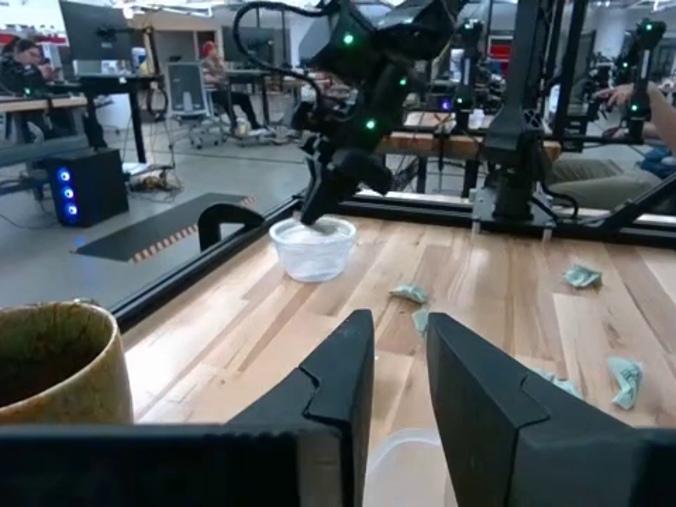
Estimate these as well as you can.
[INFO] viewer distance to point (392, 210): 770 mm
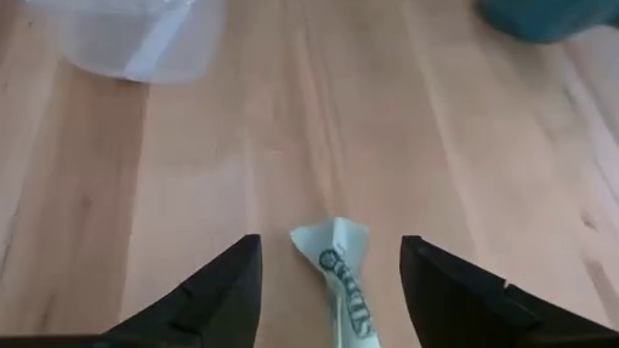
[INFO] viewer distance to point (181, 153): 166 mm
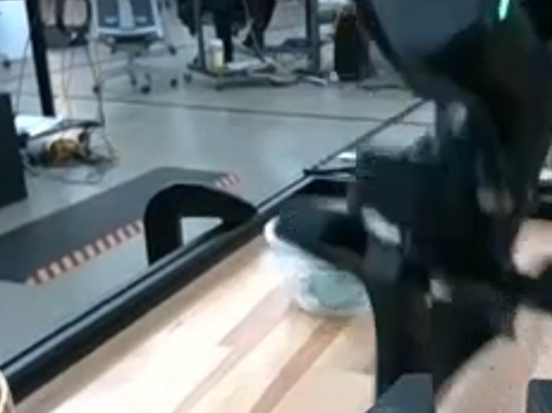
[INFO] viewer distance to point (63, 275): 2971 mm
